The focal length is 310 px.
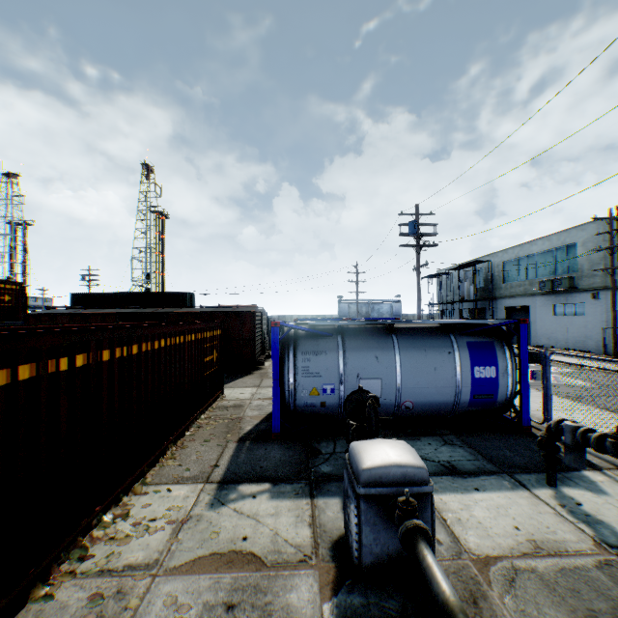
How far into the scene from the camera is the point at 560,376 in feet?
54.1

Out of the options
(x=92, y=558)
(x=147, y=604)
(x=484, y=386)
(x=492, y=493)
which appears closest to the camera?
(x=147, y=604)

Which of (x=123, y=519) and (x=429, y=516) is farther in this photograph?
(x=123, y=519)

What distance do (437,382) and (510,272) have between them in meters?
30.1

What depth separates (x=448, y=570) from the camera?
150 inches

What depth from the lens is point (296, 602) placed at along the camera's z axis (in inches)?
134

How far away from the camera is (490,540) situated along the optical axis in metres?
4.30

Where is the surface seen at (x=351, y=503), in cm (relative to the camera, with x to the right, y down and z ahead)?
(52, 239, 379)

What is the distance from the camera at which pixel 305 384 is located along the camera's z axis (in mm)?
8117

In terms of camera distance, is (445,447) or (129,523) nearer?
(129,523)

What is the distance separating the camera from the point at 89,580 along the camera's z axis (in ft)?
12.2

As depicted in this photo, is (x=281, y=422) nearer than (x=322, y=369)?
No

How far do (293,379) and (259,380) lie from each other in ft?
25.0

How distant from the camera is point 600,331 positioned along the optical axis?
22625 mm

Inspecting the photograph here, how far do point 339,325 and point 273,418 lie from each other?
300 cm

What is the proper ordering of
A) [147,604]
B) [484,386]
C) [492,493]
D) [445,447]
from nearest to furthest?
[147,604], [492,493], [445,447], [484,386]

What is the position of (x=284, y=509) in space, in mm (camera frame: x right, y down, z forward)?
(-402, 3275, 5051)

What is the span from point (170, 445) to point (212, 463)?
137 cm

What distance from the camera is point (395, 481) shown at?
3672 millimetres

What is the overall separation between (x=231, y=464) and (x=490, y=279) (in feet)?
121

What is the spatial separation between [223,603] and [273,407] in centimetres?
469

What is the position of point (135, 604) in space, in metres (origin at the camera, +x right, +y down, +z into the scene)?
(-1.90, 3.25, 3.39)

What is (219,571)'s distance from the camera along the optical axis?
384cm
